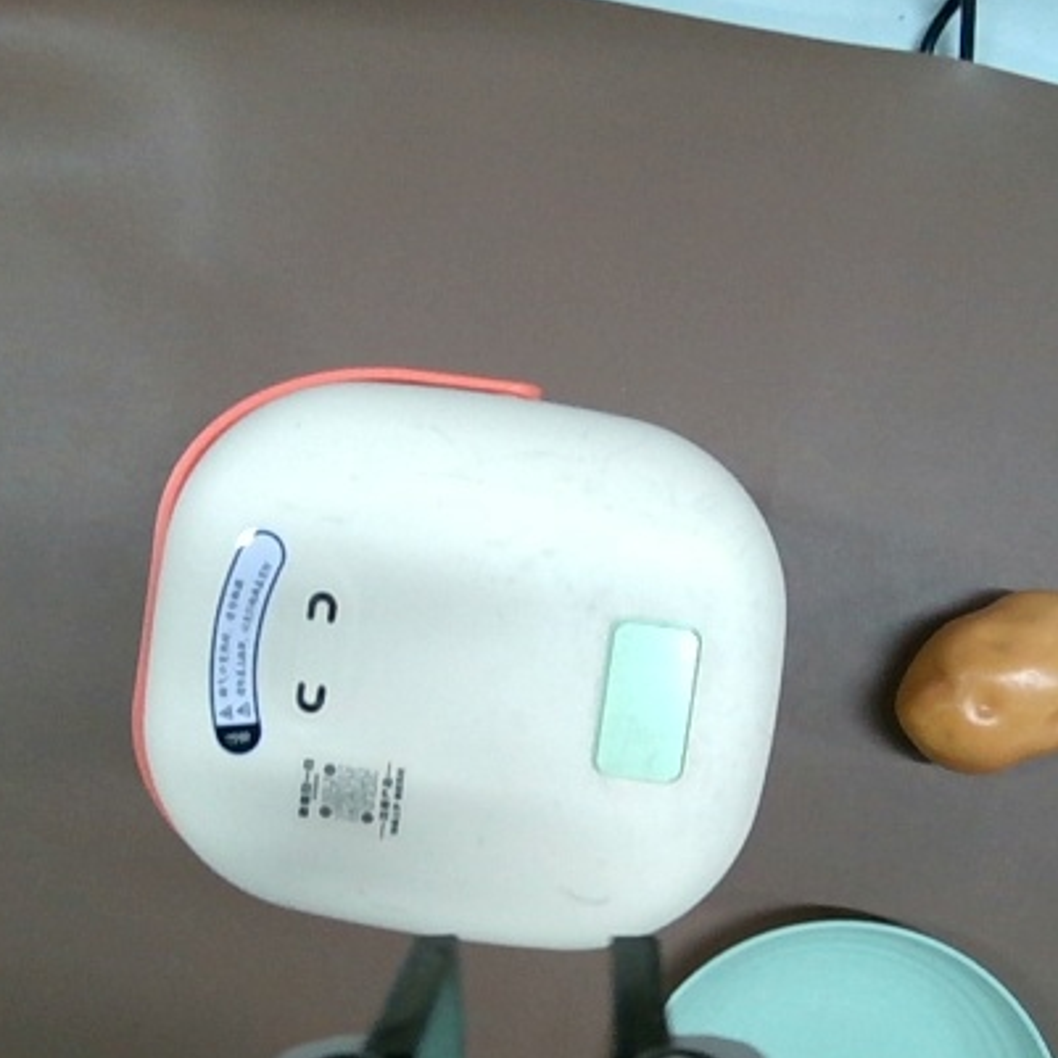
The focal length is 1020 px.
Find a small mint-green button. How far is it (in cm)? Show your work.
Pixel: (653, 660)
Endpoints: (637, 780), (658, 623)
Size in pixels = √((658 - 637)² + (780 - 623)²) = 158 px
Real size ≈ 4.4 cm
Depth = focal length × real size / size in pixels = 1020 × 4.4 / 158 = 28.4 cm
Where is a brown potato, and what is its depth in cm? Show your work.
Pixel: (998, 692)
Endpoints: (973, 613), (1036, 756)
Size in pixels = √((1036 - 973)² + (756 - 613)²) = 156 px
Real size ≈ 6.4 cm
Depth = focal length × real size / size in pixels = 1020 × 6.4 / 156 = 41.8 cm
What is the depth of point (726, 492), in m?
0.30
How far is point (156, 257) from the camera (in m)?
0.47
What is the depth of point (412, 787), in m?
0.29
